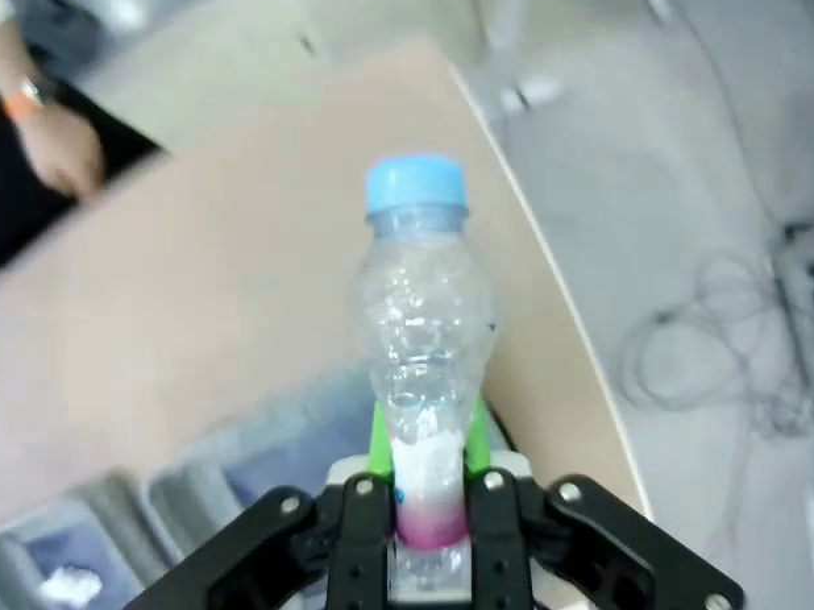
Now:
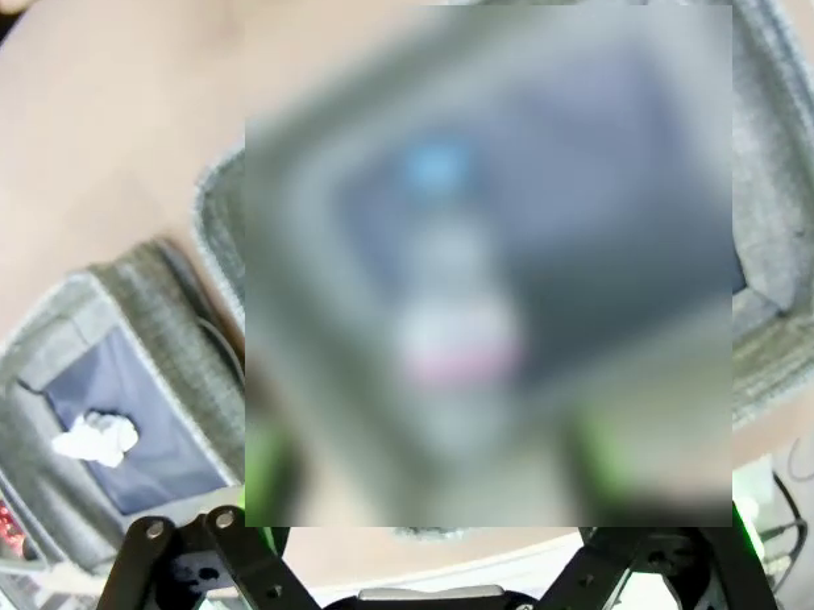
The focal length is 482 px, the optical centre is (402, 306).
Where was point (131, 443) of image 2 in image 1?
[96, 590]
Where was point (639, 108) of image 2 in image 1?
hidden
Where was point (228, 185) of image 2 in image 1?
[161, 471]
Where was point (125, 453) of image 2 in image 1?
[91, 598]
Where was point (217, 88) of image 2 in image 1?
[152, 382]
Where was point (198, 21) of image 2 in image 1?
[136, 329]
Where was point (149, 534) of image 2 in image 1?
on the gripper
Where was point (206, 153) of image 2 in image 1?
[146, 422]
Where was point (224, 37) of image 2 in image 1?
[154, 347]
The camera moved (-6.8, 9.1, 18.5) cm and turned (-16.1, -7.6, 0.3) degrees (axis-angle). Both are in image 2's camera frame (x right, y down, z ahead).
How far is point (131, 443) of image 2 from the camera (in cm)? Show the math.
Match in image 1: (96, 590)
Lens distortion: too large to triangulate
Depth ≈ 36.2 cm
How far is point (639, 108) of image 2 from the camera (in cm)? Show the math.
Match in image 1: hidden, so can't triangulate
Depth ≈ 22.4 cm
